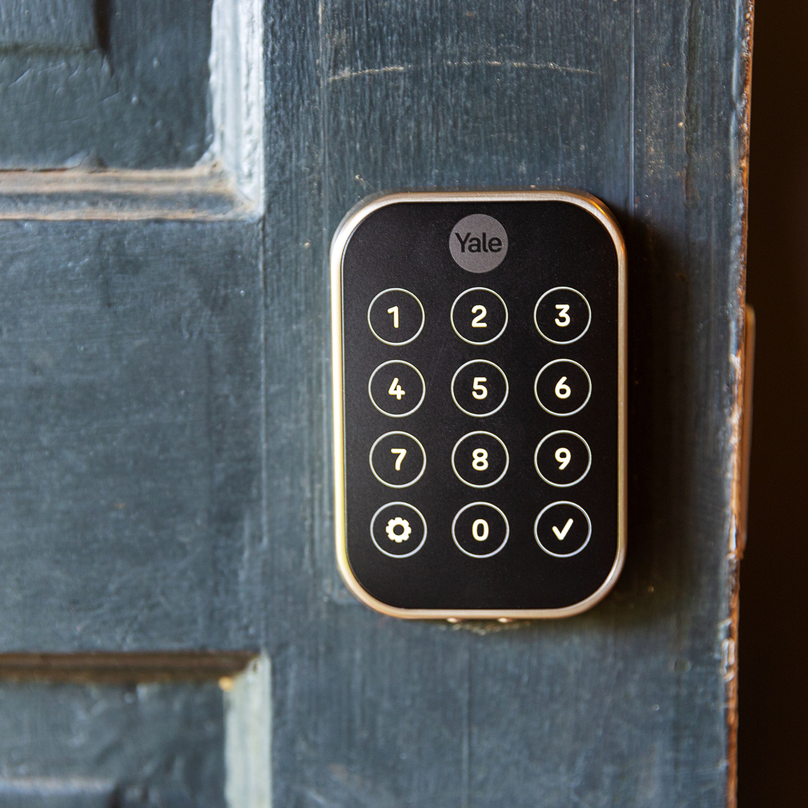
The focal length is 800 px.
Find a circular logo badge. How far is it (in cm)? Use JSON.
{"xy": [478, 243], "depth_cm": 16.9}
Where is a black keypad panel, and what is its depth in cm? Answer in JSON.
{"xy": [481, 404], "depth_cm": 16.9}
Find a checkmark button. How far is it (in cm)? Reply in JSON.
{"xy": [562, 529], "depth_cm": 16.9}
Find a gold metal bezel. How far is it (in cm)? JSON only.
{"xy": [336, 389], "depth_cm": 17.1}
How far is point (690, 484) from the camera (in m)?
0.173
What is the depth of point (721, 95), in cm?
17.0
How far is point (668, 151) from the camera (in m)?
0.172
